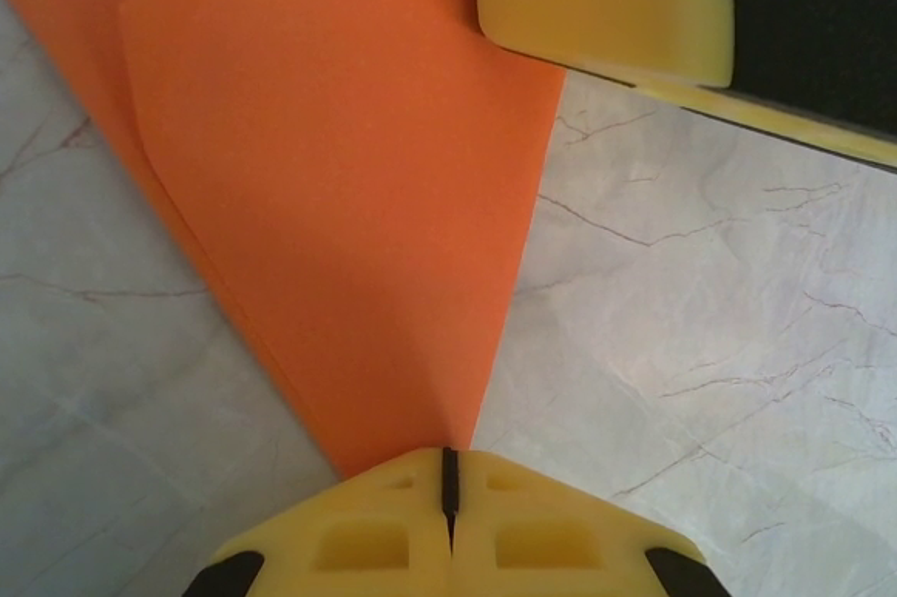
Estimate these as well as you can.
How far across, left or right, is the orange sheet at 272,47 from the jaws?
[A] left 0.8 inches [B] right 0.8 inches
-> [A] left 0.8 inches
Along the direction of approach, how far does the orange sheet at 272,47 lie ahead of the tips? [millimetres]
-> 7 millimetres.
